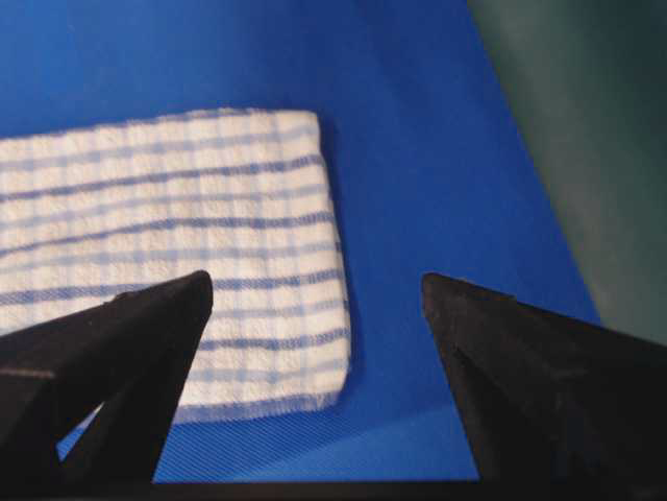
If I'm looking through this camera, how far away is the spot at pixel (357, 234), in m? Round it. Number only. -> 0.31
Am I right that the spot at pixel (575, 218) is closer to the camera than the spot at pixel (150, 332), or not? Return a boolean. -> False
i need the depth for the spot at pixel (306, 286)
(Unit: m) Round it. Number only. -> 0.29
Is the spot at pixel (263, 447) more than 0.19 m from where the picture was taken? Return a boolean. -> True
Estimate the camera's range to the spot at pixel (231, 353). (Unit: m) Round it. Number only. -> 0.27
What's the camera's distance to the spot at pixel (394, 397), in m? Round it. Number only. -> 0.28
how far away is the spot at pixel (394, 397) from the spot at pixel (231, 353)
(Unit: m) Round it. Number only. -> 0.07
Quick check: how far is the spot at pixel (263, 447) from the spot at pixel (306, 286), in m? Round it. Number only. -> 0.07
